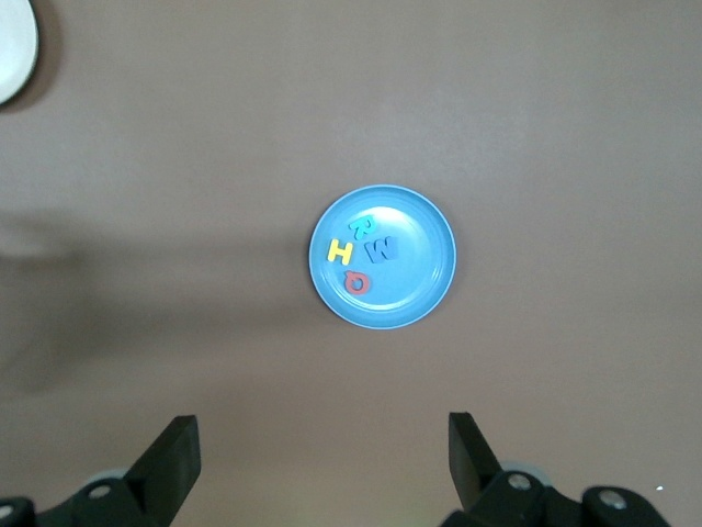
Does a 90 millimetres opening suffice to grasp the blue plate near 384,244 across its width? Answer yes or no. No.
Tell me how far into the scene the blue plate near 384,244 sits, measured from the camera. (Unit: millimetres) About 583 millimetres.
